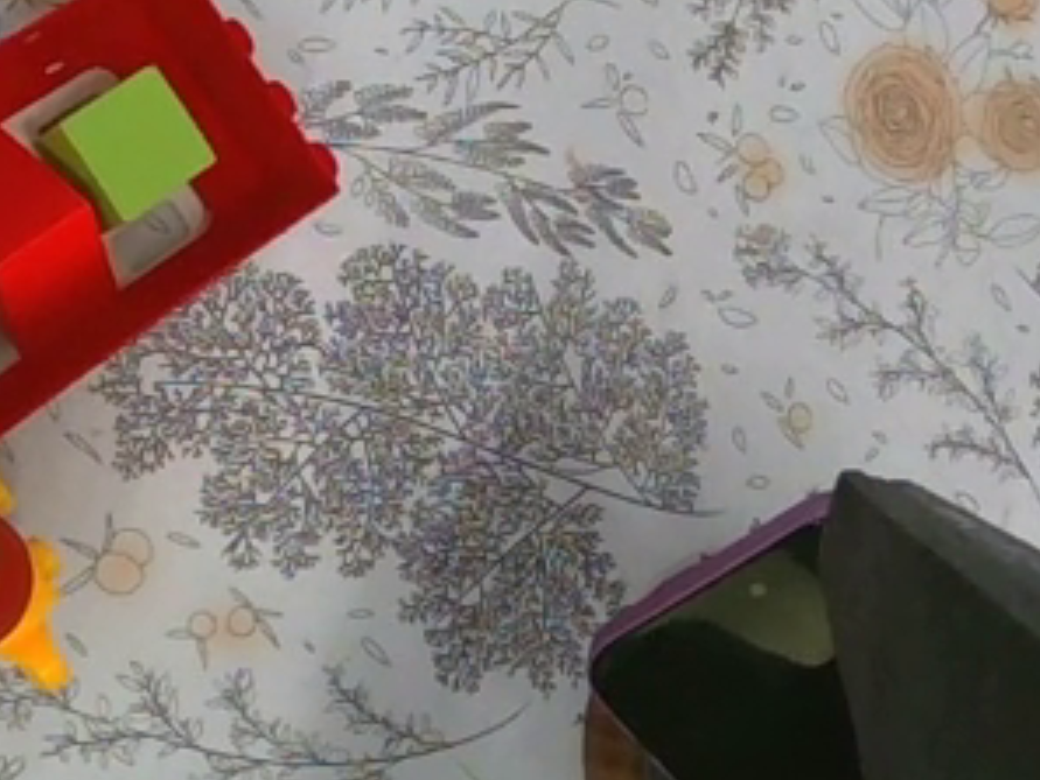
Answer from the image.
### If the arms must not cross, with one working from the image's left and the other from its right, which object goes to the right arm, the phone or the green block at pixel (124, 145)?
the phone

### Measuring how far the green block at pixel (124, 145) is from the phone, with the tape's end hooked on the phone, which way does the tape run across the photo: right or left?
left

### Sorting by position in the frame with the highest in the image listed first, which of the phone or the green block at pixel (124, 145) comes first?
the green block

### If rows were numbered upward starting from the bottom edge, which of the green block at pixel (124, 145) or the phone would be in a higher-numbered row?
the green block

